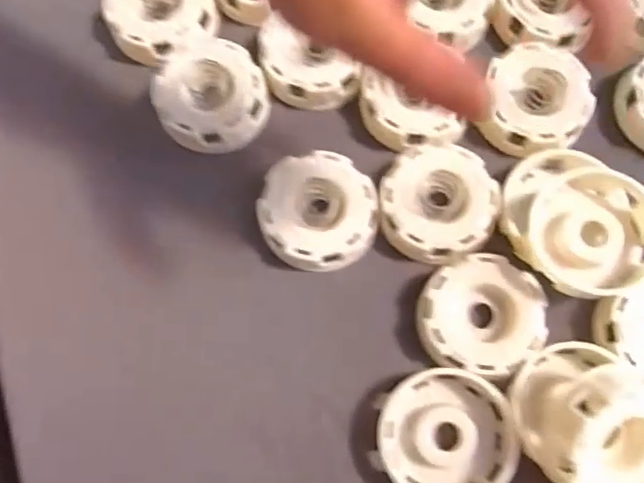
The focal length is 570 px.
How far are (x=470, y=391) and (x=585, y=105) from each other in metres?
0.18

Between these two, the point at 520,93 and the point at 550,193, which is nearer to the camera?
the point at 550,193

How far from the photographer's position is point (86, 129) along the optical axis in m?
0.36

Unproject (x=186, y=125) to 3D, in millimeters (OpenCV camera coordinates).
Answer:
(-79, -68, 343)

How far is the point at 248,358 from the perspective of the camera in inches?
12.74

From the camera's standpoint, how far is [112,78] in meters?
0.37

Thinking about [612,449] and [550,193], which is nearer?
[612,449]

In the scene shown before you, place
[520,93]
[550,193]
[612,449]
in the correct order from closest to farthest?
[612,449] → [550,193] → [520,93]

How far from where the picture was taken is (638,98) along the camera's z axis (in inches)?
13.29

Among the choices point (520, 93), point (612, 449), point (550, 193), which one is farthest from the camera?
point (520, 93)

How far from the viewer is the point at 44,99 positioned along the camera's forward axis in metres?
0.37

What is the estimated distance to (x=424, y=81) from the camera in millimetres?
173

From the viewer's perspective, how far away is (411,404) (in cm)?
31.1

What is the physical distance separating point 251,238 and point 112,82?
0.14 metres

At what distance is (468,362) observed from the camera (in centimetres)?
29.8

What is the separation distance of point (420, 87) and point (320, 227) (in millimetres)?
154

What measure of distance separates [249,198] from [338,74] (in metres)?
0.09

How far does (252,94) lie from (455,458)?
0.23 meters

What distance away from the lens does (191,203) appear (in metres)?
0.35

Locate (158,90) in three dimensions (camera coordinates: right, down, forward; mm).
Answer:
(-98, -90, 349)

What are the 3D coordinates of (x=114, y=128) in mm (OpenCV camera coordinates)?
(-128, -69, 361)

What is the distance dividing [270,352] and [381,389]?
6.6 cm

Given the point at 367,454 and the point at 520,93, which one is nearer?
the point at 367,454
